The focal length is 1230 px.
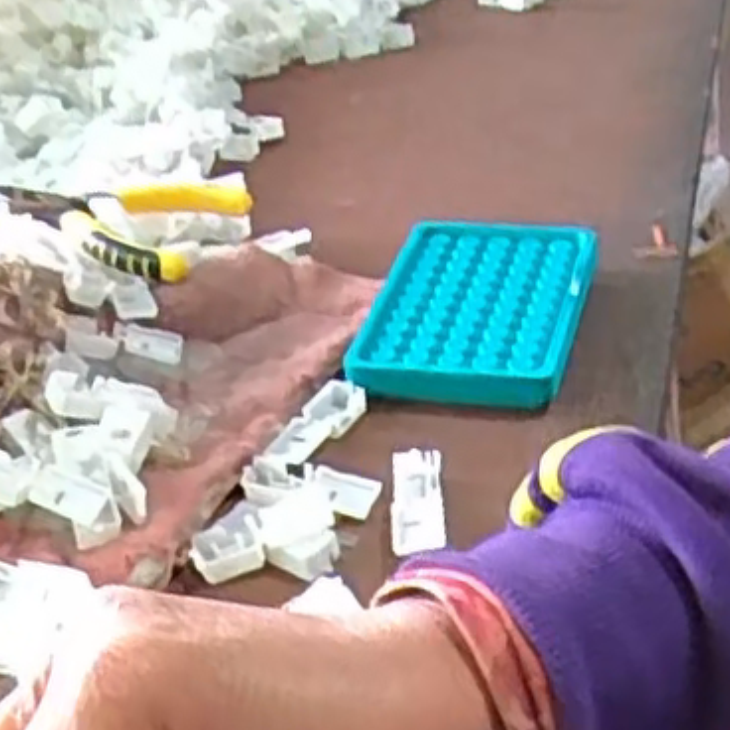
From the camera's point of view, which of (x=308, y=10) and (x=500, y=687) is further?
(x=308, y=10)

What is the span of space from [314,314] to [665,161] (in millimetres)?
283

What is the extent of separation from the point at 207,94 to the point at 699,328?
78.8 centimetres

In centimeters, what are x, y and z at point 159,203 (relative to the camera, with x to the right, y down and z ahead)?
(-11.7, -9.2, 69.4)

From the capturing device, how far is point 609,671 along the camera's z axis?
27.0 cm

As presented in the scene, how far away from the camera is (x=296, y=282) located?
2.075 ft

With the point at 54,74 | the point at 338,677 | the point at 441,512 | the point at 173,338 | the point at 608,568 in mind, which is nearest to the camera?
the point at 338,677

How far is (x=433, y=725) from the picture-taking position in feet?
0.834

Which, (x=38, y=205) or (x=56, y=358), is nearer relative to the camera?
(x=56, y=358)

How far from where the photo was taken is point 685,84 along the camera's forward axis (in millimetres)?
878

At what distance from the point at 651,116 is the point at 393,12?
25.7 centimetres

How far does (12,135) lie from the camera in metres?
0.867

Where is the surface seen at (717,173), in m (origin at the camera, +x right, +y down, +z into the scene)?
(0.451, -0.246, 1.564)

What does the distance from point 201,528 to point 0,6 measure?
25.18 inches

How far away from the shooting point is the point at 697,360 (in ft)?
4.969

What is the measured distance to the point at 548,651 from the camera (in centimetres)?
26.6

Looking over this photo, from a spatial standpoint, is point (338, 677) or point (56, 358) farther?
point (56, 358)

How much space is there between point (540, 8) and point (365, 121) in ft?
0.841

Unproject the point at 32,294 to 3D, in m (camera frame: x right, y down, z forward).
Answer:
(-0.164, -0.035, 0.602)

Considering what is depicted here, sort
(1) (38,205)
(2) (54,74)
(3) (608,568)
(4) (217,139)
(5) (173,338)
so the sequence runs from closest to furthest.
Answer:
(3) (608,568), (5) (173,338), (1) (38,205), (4) (217,139), (2) (54,74)

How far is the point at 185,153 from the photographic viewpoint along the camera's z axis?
0.798 m

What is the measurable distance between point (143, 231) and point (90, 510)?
0.232 meters

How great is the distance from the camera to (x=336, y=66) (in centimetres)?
96.8
